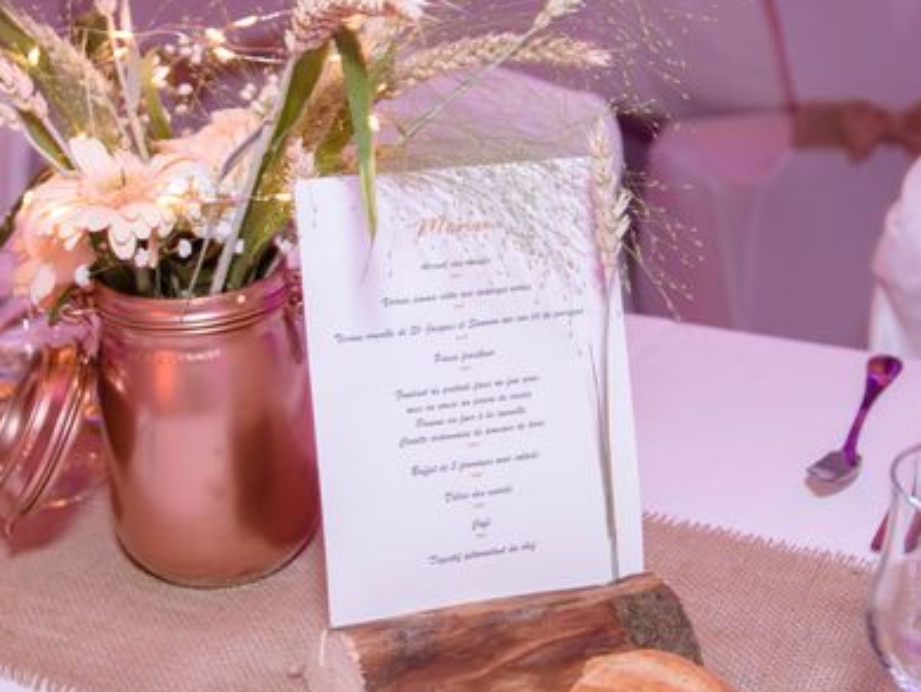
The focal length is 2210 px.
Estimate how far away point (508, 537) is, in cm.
102.9
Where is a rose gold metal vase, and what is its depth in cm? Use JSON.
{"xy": [208, 431], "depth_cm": 107.4}
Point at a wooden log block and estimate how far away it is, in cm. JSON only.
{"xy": [475, 679], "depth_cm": 98.4}
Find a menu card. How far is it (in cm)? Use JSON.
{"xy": [464, 390], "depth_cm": 102.2}
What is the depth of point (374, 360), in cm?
101.3
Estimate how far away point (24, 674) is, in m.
1.07
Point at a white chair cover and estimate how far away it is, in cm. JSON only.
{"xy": [832, 46], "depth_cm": 231.1}
